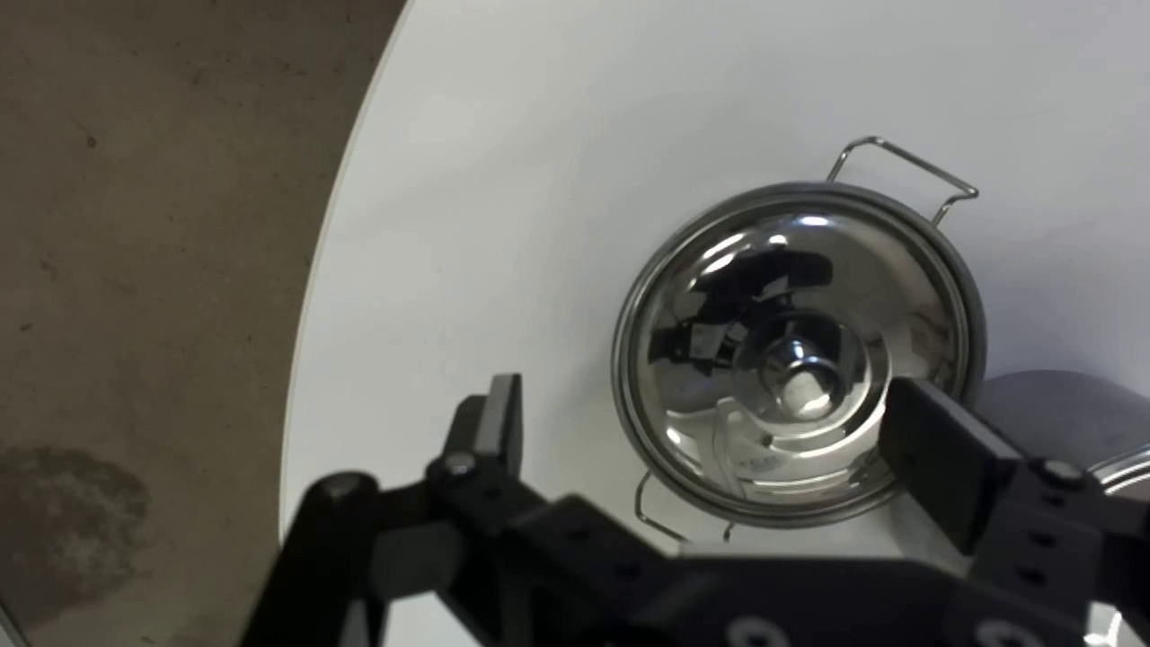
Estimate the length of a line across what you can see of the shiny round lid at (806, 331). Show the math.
Physical size ≈ 10.1 cm
Edges: (680, 493), (904, 206)
Size in pixels = √((904 - 680)² + (493 - 206)²) = 364 px
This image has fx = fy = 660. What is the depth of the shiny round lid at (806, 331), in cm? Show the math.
Distance = focal length · physical size / size in pixels = 660 · 10.1 / 364 = 18.3 cm
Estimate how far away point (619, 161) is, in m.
0.22
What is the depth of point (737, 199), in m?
0.18
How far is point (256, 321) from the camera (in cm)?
106.4
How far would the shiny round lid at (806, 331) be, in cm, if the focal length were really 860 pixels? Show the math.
Distance = focal length · physical size / size in pixels = 860 · 10.1 / 364 = 23.9 cm
